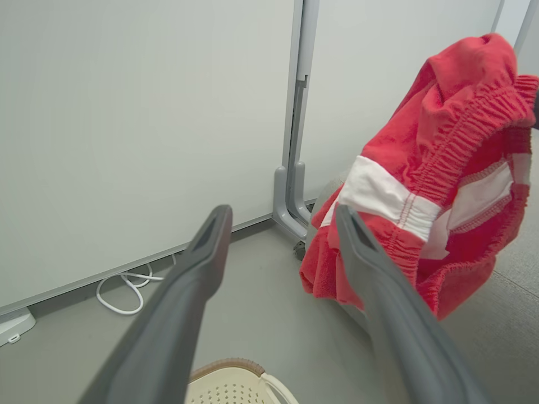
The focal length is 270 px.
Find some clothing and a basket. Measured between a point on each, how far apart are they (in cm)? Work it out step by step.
Clothing: at (436, 187), depth ~ 14.2 cm
Basket: at (232, 382), depth ~ 41.7 cm
Offset in the image plane ~ 34.3 cm
Depth offset = 41.7 - 14.2 = 27.5 cm
Total distance = sqrt(offset in the image plane**2 + depth offset**2) = sqrt(34.3**2 + 27.5**2) = 44.0 cm
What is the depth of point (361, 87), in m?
0.894
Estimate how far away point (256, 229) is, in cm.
94.8
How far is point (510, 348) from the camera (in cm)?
33.3
